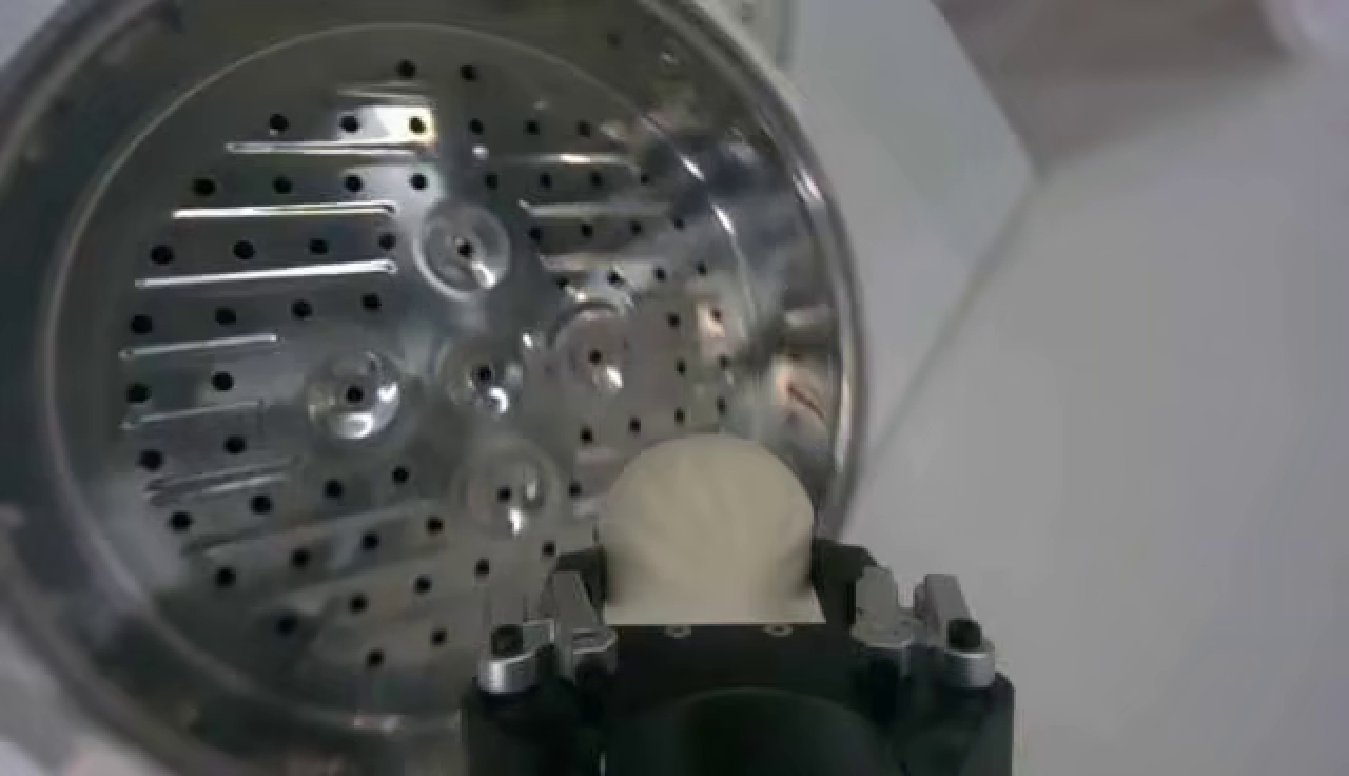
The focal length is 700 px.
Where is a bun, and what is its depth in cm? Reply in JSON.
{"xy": [702, 532], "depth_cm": 22.7}
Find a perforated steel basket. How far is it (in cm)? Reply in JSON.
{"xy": [403, 359], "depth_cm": 27.8}
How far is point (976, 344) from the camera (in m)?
0.61
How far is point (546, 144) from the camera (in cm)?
30.8
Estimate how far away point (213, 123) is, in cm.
24.6
